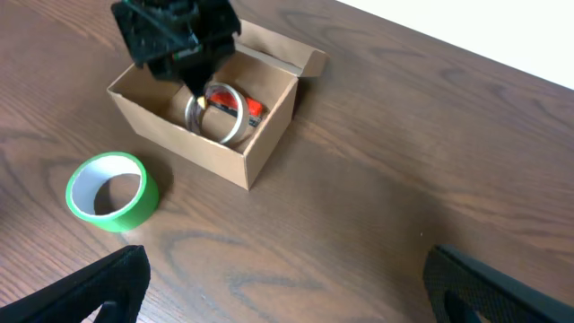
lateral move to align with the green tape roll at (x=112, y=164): 8.8in to the left
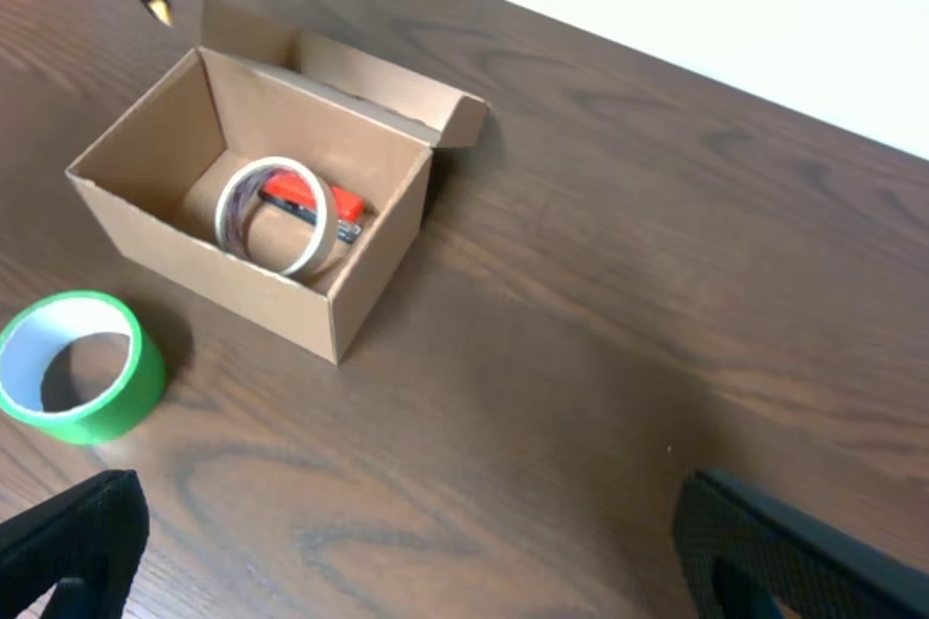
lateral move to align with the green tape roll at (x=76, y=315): 8.8in to the left
